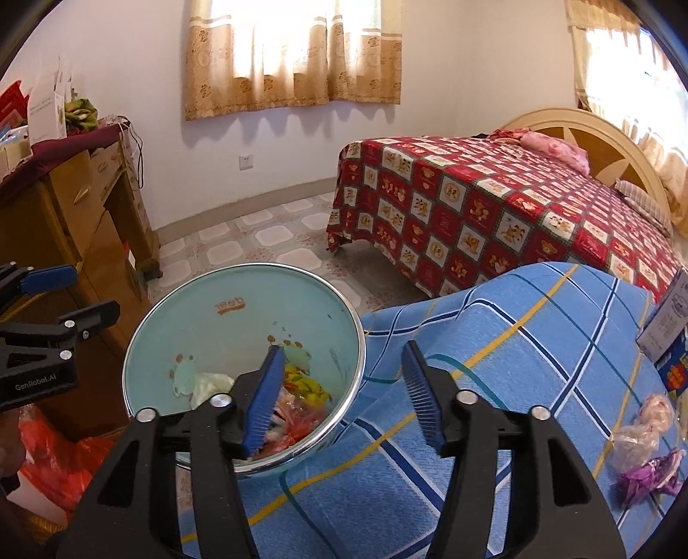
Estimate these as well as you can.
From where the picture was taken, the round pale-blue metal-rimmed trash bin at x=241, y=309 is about 0.312 m away.
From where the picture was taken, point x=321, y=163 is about 1.786 m away.
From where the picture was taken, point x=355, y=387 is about 0.173 m away.
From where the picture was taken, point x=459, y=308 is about 0.276 m away.
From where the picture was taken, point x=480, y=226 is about 0.615 m away.
